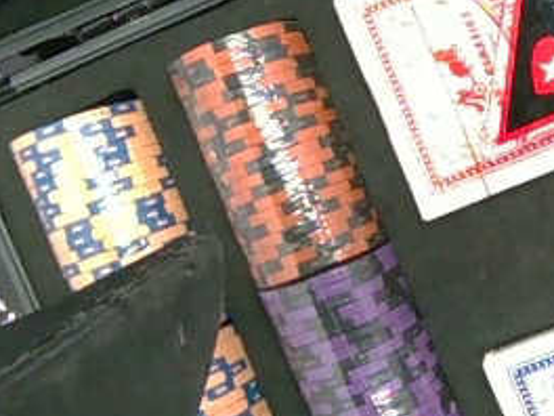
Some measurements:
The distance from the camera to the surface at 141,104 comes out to 27.1 centimetres.
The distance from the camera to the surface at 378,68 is 24.2 centimetres.
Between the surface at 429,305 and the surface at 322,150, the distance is 5.2 centimetres.
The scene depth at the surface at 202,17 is 26.3 centimetres.
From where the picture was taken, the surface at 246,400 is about 26.7 centimetres away.
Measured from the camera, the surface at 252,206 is 24.8 centimetres away.
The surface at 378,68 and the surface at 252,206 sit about 4.9 centimetres from each other.
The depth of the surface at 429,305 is 25.3 centimetres.
